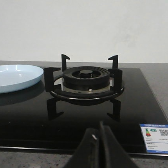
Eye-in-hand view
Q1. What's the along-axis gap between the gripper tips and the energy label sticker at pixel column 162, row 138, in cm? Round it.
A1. 13 centimeters forward.

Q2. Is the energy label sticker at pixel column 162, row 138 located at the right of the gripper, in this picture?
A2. Yes.

